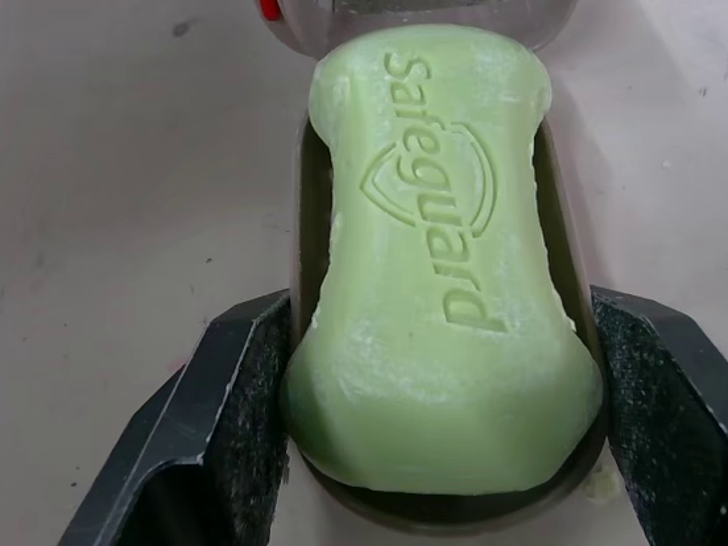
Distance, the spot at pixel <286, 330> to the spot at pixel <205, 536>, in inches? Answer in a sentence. The distance separating the spot at pixel <286, 330> and the spot at pixel <205, 536> is roughly 1.5 inches.
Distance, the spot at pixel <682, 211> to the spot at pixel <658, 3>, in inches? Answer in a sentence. The distance separating the spot at pixel <682, 211> and the spot at pixel <658, 3> is roughly 2.8 inches.
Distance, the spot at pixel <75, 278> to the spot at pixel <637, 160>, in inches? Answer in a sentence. The distance separating the spot at pixel <75, 278> and the spot at pixel <637, 160> is roughly 5.2 inches.
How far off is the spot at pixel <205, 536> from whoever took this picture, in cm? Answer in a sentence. The estimated depth of the spot at pixel <205, 536> from the camera is 6.2 centimetres.
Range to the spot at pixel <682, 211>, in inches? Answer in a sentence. The camera sees the spot at pixel <682, 211> at a depth of 4.5 inches.
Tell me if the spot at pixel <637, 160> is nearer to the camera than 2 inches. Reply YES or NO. NO
